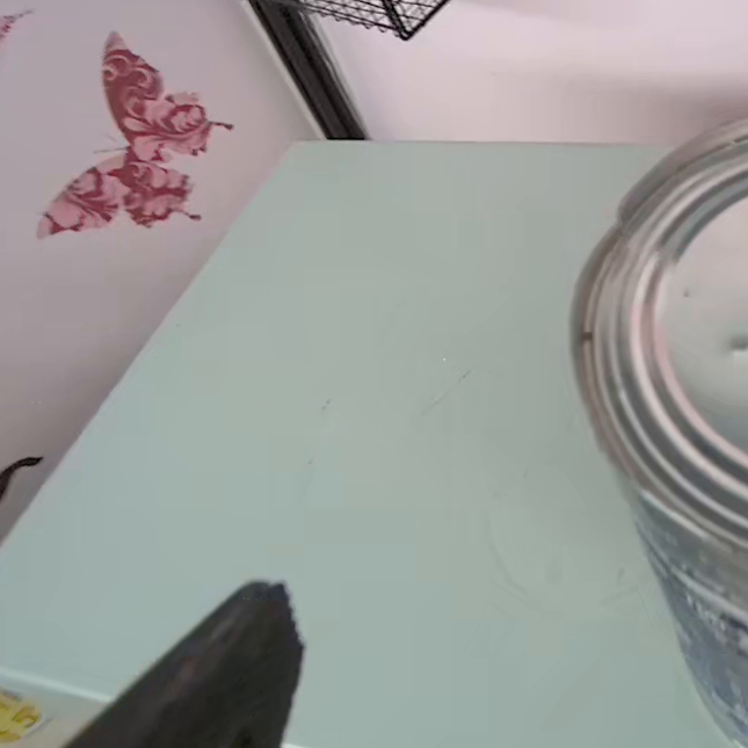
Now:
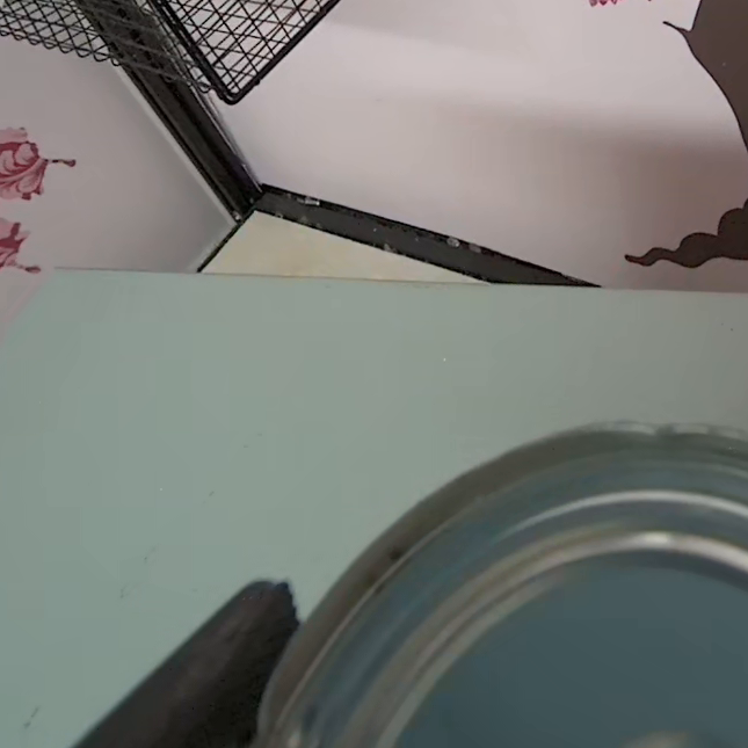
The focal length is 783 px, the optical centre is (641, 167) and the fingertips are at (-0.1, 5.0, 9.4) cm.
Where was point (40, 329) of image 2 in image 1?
[281, 193]
